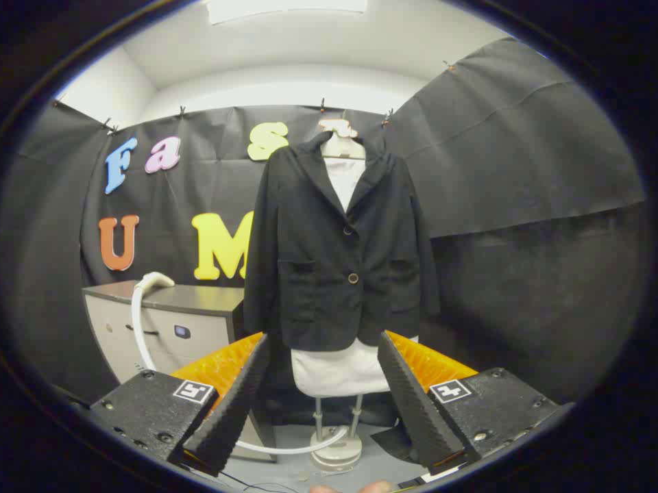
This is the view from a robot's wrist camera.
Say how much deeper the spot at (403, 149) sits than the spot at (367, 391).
0.330 metres

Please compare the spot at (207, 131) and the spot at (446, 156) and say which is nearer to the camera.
the spot at (446, 156)

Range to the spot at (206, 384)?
0.071 metres

